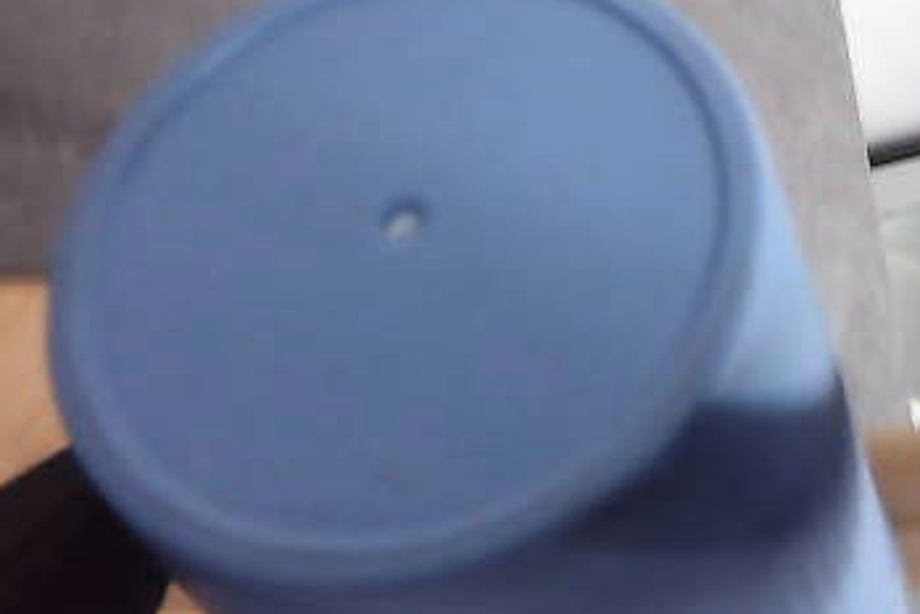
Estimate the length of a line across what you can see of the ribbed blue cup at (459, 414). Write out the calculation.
Actual size ≈ 5.5 cm
Edge pixels: (125, 516), (816, 305)
Size in the image = √((816 − 125)² + (516 − 305)²) = 722 px
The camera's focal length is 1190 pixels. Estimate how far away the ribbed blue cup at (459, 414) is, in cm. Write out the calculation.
Distance = focal length × actual size ÷ size in the image = 1190 × 5.5 ÷ 722 = 9.1 cm
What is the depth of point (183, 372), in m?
0.090
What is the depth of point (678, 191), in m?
0.090
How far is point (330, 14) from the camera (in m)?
0.105
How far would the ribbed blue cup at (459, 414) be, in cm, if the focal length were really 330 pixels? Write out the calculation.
Distance = focal length × actual size ÷ size in the image = 330 × 5.5 ÷ 722 = 2.5 cm
